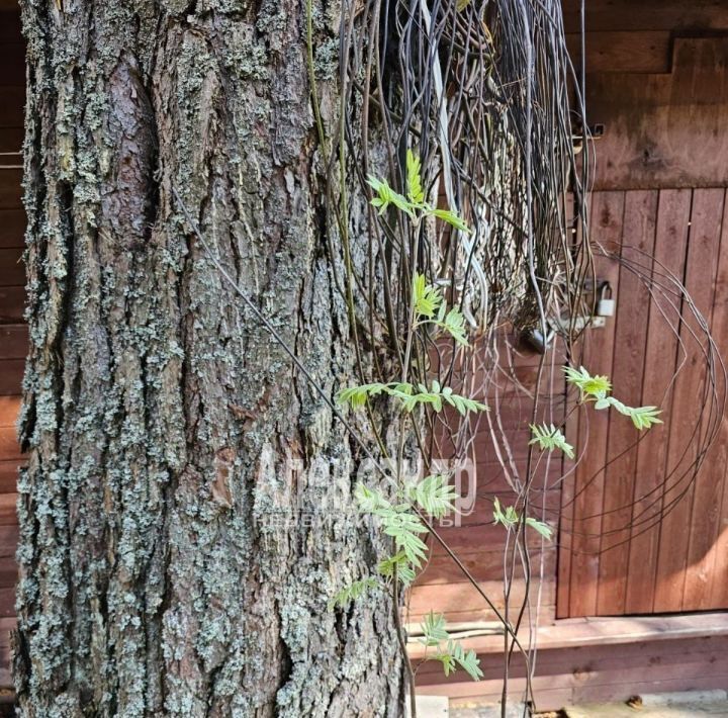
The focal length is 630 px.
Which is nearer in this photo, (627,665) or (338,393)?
(338,393)

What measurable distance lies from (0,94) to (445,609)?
2.46 metres

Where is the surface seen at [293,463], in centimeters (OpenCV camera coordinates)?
(-10, 14, 86)

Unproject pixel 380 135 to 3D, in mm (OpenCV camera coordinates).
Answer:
(23, -311, 876)

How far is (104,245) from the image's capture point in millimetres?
827

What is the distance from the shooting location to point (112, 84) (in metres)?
0.81

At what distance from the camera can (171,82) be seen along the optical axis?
80 cm

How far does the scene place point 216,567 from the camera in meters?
0.85

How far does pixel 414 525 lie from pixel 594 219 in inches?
71.7

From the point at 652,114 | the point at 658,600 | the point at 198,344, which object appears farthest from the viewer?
the point at 658,600

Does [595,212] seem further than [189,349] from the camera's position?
Yes

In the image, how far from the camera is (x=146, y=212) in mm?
830

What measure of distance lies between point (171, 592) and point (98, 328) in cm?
37

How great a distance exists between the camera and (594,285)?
4.46 ft

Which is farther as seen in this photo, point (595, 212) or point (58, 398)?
point (595, 212)

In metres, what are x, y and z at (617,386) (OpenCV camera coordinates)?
(0.96, 0.11, 2.41)

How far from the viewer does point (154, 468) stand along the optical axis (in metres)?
0.85

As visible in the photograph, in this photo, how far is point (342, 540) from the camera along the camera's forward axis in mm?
903

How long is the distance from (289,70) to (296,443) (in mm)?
483

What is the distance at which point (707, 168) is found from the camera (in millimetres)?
2279

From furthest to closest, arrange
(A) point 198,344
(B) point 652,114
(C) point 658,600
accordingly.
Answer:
(C) point 658,600, (B) point 652,114, (A) point 198,344

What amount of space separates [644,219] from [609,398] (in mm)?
1692

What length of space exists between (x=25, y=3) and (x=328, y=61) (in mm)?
401
